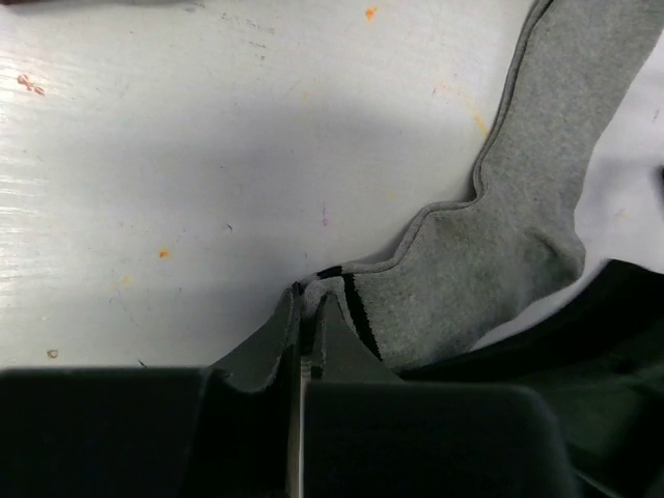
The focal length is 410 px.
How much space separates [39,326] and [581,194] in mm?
261

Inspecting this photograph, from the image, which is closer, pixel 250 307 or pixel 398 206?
pixel 250 307

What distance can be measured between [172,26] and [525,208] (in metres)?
0.173

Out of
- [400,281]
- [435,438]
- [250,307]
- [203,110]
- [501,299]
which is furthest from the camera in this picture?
[501,299]

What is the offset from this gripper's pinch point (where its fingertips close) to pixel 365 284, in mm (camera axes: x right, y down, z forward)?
(20, -4, 13)

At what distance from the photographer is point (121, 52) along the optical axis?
110 millimetres

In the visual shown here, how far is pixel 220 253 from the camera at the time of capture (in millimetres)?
138

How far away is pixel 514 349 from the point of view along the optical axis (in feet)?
0.582

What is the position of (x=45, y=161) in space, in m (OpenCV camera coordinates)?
(-0.077, -0.024, 0.108)

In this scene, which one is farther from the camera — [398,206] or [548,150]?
[548,150]

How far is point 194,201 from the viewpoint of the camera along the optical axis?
0.130 metres

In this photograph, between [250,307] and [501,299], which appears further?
[501,299]

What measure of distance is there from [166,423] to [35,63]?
4.43 inches

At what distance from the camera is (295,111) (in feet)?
0.453

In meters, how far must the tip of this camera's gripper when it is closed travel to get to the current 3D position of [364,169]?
0.054

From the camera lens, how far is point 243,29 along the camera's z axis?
124 millimetres

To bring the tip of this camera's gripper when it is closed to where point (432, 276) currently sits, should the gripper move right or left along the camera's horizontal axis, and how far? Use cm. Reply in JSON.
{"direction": "right", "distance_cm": 5.0}

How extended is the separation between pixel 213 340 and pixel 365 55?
0.116m

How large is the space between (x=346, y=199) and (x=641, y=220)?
0.234 m

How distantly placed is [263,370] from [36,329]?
0.272 ft

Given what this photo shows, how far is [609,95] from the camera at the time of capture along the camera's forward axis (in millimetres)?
220

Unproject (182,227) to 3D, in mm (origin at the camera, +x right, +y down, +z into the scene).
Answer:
(-48, -8, 130)

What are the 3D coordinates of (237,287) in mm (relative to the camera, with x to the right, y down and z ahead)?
(-33, 13, 144)

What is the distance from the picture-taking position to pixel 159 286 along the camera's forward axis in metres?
0.131

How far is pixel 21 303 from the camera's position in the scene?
11.4cm

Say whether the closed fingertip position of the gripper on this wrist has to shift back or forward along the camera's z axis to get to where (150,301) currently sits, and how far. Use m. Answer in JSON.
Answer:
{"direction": "back", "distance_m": 0.019}

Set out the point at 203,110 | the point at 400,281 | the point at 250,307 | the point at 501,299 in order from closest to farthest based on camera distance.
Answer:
1. the point at 203,110
2. the point at 250,307
3. the point at 400,281
4. the point at 501,299
